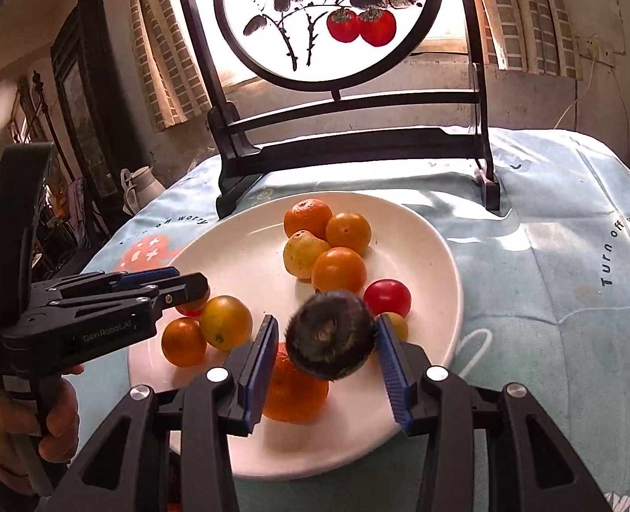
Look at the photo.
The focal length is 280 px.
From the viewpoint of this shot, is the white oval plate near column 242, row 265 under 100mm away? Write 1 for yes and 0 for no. 0
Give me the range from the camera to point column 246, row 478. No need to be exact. roughly 95mm
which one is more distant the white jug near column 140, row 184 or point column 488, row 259 the white jug near column 140, row 184
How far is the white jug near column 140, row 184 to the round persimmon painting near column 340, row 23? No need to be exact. roughly 891mm
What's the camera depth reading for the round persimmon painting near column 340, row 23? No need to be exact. roughly 221mm
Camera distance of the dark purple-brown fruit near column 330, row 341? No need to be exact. roughly 106mm
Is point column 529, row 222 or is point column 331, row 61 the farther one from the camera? point column 331, row 61
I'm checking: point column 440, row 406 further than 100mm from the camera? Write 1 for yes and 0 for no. 0
